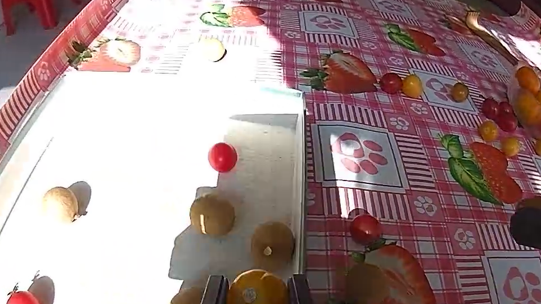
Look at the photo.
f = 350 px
Q1. If a lamp at the camera lit two equally pale objects, which would get more light, the tan round fruit at (212, 215) or the orange fruit at (259, 294)? Answer in JSON.
A1. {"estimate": "the orange fruit"}

Q2. A rangefinder aimed at the orange fruit at (259, 294) accidentally measured the tan round fruit at (212, 215) instead. Is the resulting reading for the orange fruit at (259, 294) too high or too low? Answer in JSON.
A2. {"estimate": "too high"}

